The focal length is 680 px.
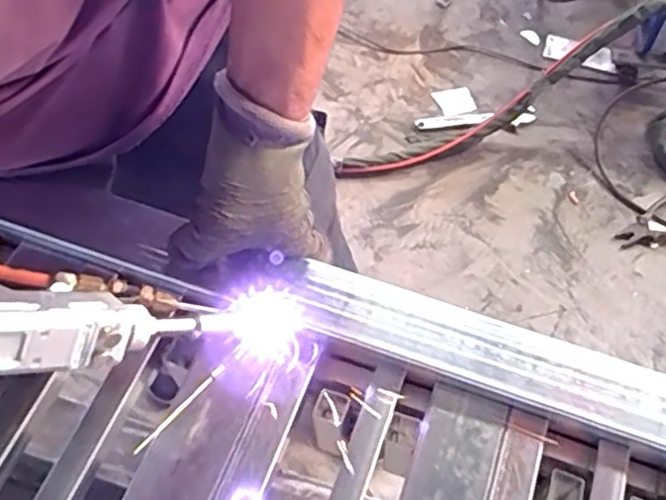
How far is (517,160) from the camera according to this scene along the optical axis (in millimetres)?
1553

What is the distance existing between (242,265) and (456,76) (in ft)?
4.32

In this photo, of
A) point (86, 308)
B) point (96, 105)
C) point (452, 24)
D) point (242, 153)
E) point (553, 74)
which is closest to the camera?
point (86, 308)

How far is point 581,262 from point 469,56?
61.8cm

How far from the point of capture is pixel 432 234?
1463 millimetres

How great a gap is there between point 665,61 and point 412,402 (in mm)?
1442

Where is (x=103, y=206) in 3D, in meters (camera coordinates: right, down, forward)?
(-0.166, -0.033, 0.517)

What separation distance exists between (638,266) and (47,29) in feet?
4.33

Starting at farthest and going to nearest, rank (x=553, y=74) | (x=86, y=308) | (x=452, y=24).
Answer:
(x=452, y=24) > (x=553, y=74) > (x=86, y=308)

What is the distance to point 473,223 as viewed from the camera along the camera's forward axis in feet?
4.83

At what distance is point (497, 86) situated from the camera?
164.8cm

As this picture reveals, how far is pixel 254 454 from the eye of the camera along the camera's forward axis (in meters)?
0.45

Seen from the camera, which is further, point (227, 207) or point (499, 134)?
point (499, 134)

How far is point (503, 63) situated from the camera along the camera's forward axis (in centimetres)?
168.7

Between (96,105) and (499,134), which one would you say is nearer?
(96,105)

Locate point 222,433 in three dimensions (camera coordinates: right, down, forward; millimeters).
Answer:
(-70, 117, 453)

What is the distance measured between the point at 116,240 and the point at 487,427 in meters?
0.29

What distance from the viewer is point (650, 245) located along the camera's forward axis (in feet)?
4.68

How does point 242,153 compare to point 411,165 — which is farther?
point 411,165

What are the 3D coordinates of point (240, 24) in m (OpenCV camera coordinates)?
(-0.056, -0.138, 0.418)

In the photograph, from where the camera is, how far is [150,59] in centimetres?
47.3

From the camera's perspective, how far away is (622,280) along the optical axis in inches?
55.06
